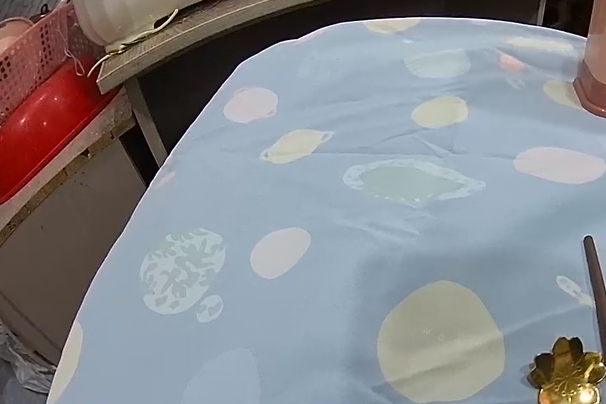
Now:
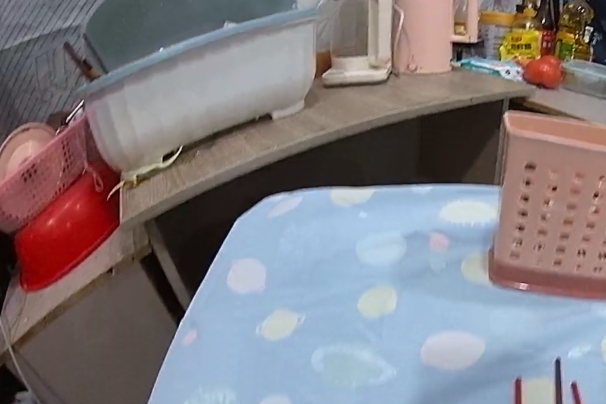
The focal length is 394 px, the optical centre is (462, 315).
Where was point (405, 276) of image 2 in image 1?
[475, 90]
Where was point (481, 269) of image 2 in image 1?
[568, 98]
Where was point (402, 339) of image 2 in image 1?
[484, 150]
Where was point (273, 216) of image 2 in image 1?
[288, 49]
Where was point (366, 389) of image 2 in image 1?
[436, 206]
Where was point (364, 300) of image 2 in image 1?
[421, 111]
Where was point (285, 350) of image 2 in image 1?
[302, 171]
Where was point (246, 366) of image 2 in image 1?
[241, 197]
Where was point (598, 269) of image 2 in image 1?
out of view
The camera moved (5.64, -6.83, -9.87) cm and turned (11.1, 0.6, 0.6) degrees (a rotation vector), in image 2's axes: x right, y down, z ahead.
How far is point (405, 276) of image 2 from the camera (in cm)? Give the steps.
In image 1: (475, 90)
Lens distortion: too large to triangulate
Estimated depth: about 35.6 cm
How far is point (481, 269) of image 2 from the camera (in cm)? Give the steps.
In image 1: (568, 98)
Lens distortion: too large to triangulate
Estimated depth: about 37.6 cm
